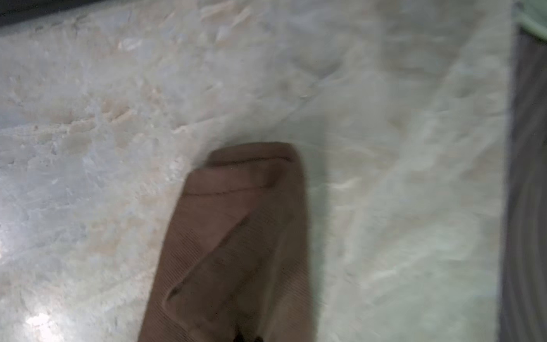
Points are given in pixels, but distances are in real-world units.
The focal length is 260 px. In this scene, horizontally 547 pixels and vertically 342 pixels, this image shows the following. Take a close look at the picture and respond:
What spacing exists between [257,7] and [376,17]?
72 millimetres

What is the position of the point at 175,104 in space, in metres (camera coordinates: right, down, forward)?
(-0.052, -0.032, 0.137)

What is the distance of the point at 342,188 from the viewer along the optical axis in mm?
182

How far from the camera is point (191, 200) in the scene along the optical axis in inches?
5.58

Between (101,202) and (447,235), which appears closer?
(101,202)

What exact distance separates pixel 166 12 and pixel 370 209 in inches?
6.59

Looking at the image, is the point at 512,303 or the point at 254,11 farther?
the point at 512,303

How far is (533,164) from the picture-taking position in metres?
0.240

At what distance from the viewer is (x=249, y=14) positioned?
0.470 feet

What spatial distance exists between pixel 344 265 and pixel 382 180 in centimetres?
6.3

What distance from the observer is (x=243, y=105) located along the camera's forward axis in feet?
0.491

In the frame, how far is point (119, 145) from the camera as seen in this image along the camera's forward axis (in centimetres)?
13.0

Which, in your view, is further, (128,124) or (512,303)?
(512,303)

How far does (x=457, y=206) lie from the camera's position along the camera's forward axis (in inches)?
8.73

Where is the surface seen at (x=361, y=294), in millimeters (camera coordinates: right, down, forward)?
(68, 92, 205)

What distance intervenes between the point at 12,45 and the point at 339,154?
176 millimetres

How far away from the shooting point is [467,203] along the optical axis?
22.5cm

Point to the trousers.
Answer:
(232, 242)
